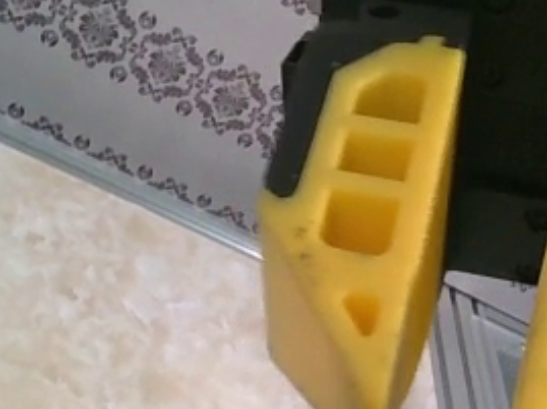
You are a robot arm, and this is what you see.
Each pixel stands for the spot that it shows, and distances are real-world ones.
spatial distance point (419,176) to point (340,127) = 0.015 m
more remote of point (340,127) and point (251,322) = Point (251,322)
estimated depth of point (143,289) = 0.589 m
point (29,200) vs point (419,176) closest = Point (419,176)
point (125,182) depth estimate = 0.717 m
